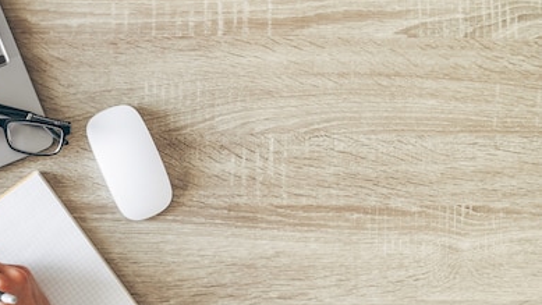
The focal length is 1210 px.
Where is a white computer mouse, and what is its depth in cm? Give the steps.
Position in the image: (130, 162)
Edges: (106, 109), (152, 215)
Span in the image = sqrt((152 - 106)^2 + (215 - 109)^2) = 116 px
Physical span: about 11.1 cm
Depth = focal length * physical span / span in the image = 1210 * 11.1 / 116 = 115.8 cm
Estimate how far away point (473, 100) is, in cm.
117.7
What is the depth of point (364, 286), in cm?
117.5
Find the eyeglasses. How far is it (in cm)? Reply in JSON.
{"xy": [0, 116], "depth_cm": 114.4}
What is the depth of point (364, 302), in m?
1.175
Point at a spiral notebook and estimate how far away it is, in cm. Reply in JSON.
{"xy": [56, 275], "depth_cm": 118.2}
